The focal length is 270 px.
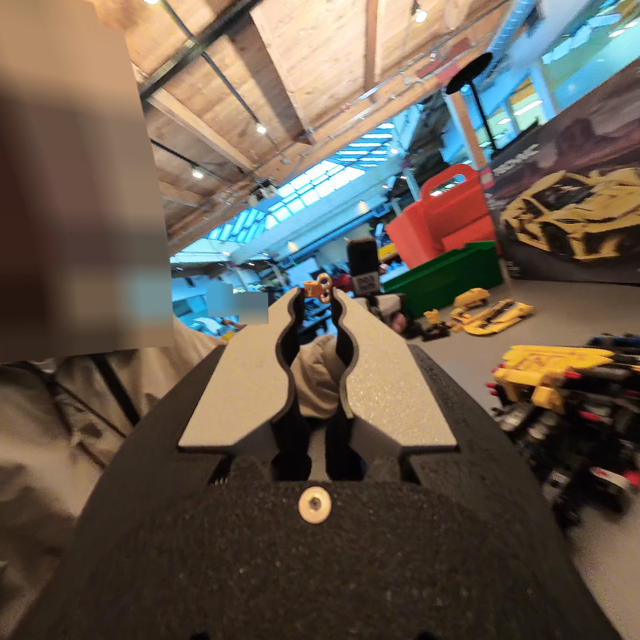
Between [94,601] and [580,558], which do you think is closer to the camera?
[94,601]

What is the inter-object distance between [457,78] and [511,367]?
10.724ft

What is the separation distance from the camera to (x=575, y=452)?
0.597 ft

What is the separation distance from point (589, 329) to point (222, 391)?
44.9 cm

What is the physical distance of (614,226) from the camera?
0.370m

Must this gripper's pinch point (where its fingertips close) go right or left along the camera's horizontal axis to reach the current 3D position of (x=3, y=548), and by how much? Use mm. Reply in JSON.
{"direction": "left", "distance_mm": 291}

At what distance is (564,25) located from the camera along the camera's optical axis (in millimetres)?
3721

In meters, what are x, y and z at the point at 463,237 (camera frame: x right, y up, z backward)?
(0.443, 0.255, -0.831)

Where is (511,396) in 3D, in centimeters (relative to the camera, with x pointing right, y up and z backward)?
(16.3, -6.5, -22.9)

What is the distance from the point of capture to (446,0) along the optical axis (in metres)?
3.670

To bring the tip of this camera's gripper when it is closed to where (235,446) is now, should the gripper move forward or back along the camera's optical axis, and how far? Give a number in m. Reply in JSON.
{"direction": "back", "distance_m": 0.089}

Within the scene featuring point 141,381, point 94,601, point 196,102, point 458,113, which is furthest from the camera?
point 458,113

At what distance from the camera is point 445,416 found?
70 millimetres

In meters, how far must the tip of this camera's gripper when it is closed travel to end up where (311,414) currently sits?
0.313

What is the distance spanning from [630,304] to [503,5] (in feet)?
20.779

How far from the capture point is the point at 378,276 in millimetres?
398

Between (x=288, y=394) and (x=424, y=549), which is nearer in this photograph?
(x=424, y=549)

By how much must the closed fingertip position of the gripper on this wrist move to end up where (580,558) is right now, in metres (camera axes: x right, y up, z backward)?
(0.150, -0.152, -0.001)

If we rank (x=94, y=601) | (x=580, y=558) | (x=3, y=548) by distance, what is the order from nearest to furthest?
(x=94, y=601) → (x=580, y=558) → (x=3, y=548)

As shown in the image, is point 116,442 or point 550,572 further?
point 116,442

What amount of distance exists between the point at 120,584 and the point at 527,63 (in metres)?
7.139

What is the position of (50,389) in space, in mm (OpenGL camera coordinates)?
(-340, -88, -339)

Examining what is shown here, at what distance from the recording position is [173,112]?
2921 mm

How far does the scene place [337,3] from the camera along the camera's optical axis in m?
2.961

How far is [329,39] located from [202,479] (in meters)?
4.833

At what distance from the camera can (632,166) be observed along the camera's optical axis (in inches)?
12.70

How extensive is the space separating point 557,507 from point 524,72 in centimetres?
708.7
